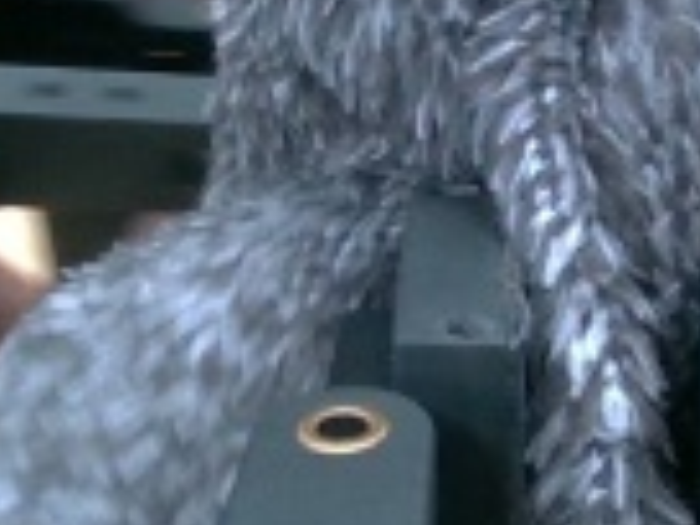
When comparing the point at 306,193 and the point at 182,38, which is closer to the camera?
the point at 306,193

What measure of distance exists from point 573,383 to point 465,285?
1.0 cm

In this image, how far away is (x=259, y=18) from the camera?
94 mm

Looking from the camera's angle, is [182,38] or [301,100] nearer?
[301,100]

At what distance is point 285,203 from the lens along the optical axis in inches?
3.74

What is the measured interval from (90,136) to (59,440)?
0.254 ft

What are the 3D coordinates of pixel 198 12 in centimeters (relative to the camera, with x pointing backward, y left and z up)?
(-17.2, 2.3, 3.8)

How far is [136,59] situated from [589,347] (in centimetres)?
11.4

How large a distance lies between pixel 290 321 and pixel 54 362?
0.064 feet

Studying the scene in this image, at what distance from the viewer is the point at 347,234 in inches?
3.62

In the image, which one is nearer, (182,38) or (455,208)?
(455,208)

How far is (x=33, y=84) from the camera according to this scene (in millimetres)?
161

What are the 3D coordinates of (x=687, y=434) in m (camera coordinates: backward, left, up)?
(-0.083, -0.026, -0.013)

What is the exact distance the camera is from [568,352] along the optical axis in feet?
0.26

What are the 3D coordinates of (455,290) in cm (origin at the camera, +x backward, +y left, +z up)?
(-7.8, -0.8, -0.2)

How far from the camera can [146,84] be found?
0.537 feet

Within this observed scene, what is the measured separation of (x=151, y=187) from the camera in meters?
0.17

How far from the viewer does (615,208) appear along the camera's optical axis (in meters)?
0.08

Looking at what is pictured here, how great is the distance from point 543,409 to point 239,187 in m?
0.03

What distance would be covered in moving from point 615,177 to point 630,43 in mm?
10

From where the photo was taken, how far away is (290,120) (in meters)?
0.10
